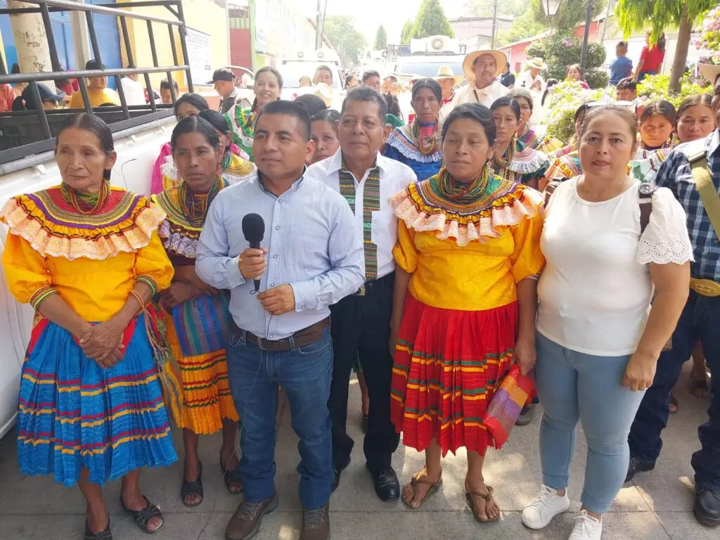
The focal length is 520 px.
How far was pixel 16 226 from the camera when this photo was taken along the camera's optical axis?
1.91 m

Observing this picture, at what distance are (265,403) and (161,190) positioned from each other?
1.67 m

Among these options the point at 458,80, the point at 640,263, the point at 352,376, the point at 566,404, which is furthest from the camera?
the point at 458,80

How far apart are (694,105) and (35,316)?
365 centimetres

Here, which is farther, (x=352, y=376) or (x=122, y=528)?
(x=352, y=376)

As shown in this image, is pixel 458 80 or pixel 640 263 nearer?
pixel 640 263

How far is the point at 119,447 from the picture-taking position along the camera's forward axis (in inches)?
85.5

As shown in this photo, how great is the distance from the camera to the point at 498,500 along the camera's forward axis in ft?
8.65

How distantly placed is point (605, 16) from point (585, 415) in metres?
31.4

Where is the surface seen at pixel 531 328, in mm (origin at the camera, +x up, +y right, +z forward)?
(-261, 765, 2303)

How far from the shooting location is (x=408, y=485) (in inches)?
105

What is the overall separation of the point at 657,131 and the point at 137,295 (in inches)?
140

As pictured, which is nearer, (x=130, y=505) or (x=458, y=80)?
(x=130, y=505)

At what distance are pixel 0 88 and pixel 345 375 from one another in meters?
5.73

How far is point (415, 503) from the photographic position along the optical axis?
8.42ft

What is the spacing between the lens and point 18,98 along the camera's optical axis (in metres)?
5.33

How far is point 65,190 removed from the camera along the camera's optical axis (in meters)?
2.04

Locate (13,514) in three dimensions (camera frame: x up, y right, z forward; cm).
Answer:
(-119, -169, 253)

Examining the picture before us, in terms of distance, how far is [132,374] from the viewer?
2.18 metres

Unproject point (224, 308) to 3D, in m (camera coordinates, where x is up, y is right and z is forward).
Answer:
(-0.18, -0.65, 2.47)

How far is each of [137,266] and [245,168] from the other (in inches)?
51.4

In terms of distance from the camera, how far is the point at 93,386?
6.88 ft

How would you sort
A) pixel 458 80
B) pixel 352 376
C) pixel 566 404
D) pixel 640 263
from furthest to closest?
pixel 458 80, pixel 352 376, pixel 566 404, pixel 640 263
